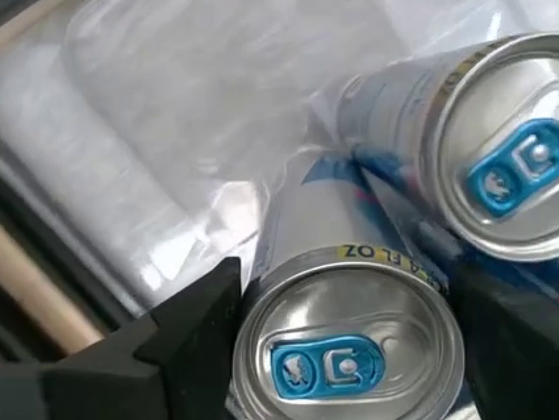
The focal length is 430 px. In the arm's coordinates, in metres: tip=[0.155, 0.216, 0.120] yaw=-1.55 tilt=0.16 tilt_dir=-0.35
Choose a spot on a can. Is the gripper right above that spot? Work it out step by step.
Can: pixel (347, 361)
Where the gripper would land: (350, 281)
Gap right in the image: about -0.002 m
Gap up in the image: about -0.012 m
Image right, in the arm's axes = (cos(yaw), sin(yaw)) = (cos(-1.55), sin(-1.55)) = (0.021, -1.000)
Image up, in the arm's axes = (-sin(yaw), cos(yaw)) = (1.000, 0.021)
Move = gap right * image right + gap up * image up = -0.002 * (0.021, -1.000) + (-0.012) * (1.000, 0.021) = (-0.012, 0.002) m
New position = tip + move = (0.155, 0.216) + (-0.012, 0.002) = (0.143, 0.218) m
Distance to move = sqrt((-0.012)^2 + 0.002^2) = 0.012 m
Lined up (within 0.02 m)? 0.012 < 0.02, so yes
